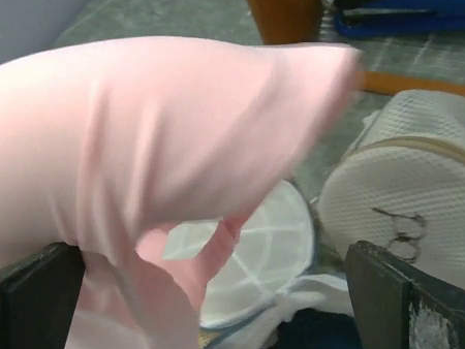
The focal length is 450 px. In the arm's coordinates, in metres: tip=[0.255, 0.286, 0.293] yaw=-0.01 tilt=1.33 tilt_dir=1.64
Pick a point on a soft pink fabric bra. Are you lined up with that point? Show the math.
Soft pink fabric bra: at (112, 138)
Going straight down, the gripper lands at: (214, 249)
Gap right in the picture ≈ -0.013 m
Gap up in the picture ≈ 0.019 m
Picture right, in the arm's axes = (cos(yaw), sin(yaw)) = (cos(-0.01), sin(-0.01)) = (1.000, -0.010)
Picture up, in the arm's axes = (-sin(yaw), cos(yaw)) = (0.010, 1.000)
Move = gap right × picture right + gap up × picture up = -0.013 × (1.000, -0.010) + 0.019 × (0.010, 1.000) = (-0.013, 0.019) m
Goal = tip + move = (0.255, 0.286) + (-0.013, 0.019) = (0.242, 0.305) m
Length of the move = √((-0.013)² + 0.019²) = 0.023 m
Lined up (within 0.02 m)? 0.023 ≥ 0.02, so no
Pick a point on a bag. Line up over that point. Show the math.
Bag: at (440, 190)
Going straight down, the gripper lands at: (214, 249)
Gap right in the picture ≈ 0.095 m
Gap up in the picture ≈ 0.080 m
Picture right, in the arm's axes = (cos(yaw), sin(yaw)) = (cos(-0.01), sin(-0.01)) = (1.000, -0.010)
Picture up, in the arm's axes = (-sin(yaw), cos(yaw)) = (0.010, 1.000)
Move = gap right × picture right + gap up × picture up = 0.095 × (1.000, -0.010) + 0.080 × (0.010, 1.000) = (0.096, 0.079) m
Goal = tip + move = (0.255, 0.286) + (0.096, 0.079) = (0.351, 0.365) m
Length of the move = √(0.096² + 0.079²) = 0.124 m
Lined up already (within 0.02 m)? 0.124 ≥ 0.02, so no
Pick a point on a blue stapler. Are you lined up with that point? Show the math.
Blue stapler: at (376, 13)
Going straight down, the gripper lands at: (214, 249)
Gap right in the picture ≈ 0.086 m
Gap up in the picture ≈ 0.334 m
Picture right, in the arm's axes = (cos(yaw), sin(yaw)) = (cos(-0.01), sin(-0.01)) = (1.000, -0.010)
Picture up, in the arm's axes = (-sin(yaw), cos(yaw)) = (0.010, 1.000)
Move = gap right × picture right + gap up × picture up = 0.086 × (1.000, -0.010) + 0.334 × (0.010, 1.000) = (0.089, 0.333) m
Goal = tip + move = (0.255, 0.286) + (0.089, 0.333) = (0.344, 0.619) m
Length of the move = √(0.089² + 0.333²) = 0.345 m
Lined up (within 0.02 m)? 0.345 ≥ 0.02, so no
